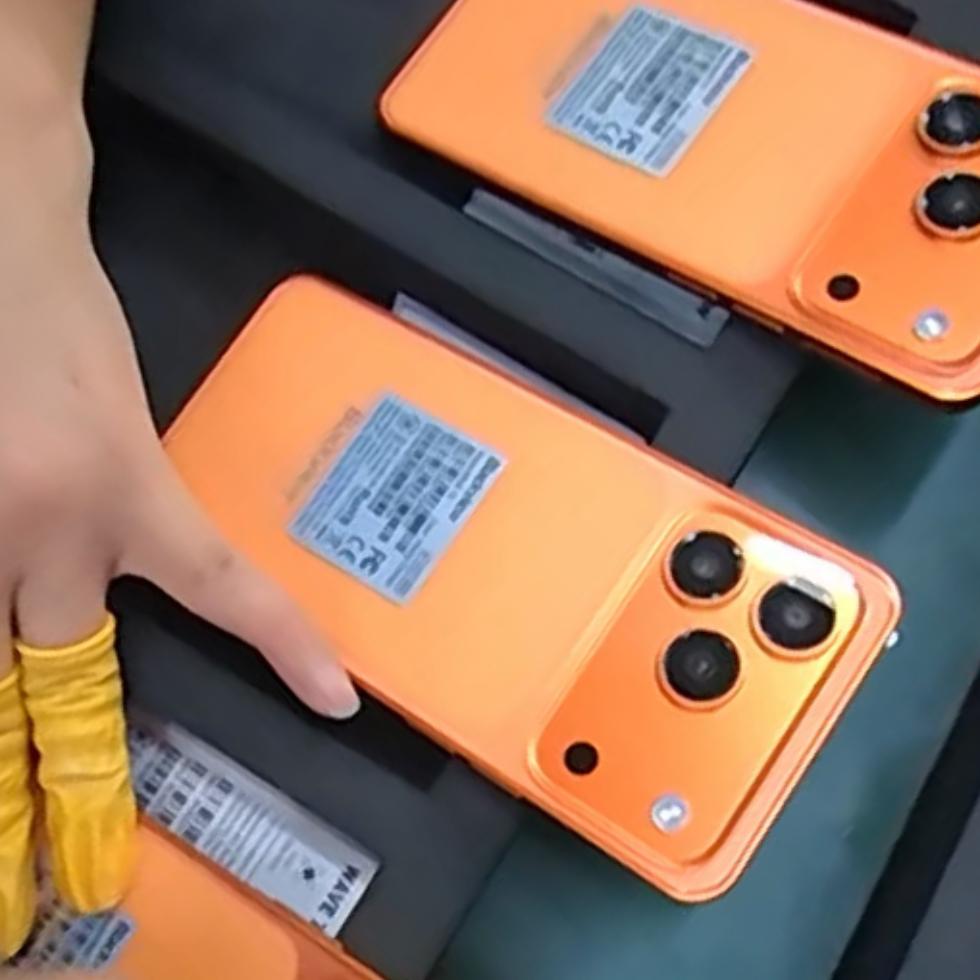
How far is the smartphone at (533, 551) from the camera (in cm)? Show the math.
Edges: (207, 374), (813, 761)
Real size parallel to the image plane ≈ 15.5 cm
Size in the image = √((813 − 207)² + (761 − 374)²) = 719 px
Focal length ≈ 1100 px
Depth = focal length × real size ÷ size in the image = 1100 × 15.5 ÷ 719 = 23.7 cm
